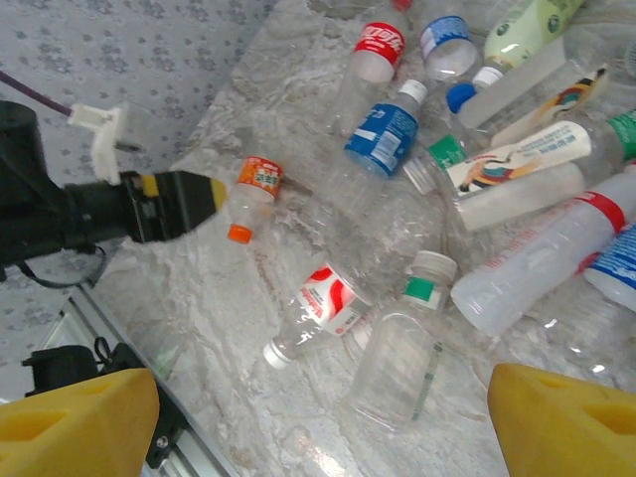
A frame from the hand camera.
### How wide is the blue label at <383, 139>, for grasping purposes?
Somewhere near 6.0 centimetres.

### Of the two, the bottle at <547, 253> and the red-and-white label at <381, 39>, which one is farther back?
I think the red-and-white label.

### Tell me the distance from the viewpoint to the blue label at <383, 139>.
The depth is 43.2 centimetres.

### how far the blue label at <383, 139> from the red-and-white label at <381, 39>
roughly 15.6 centimetres

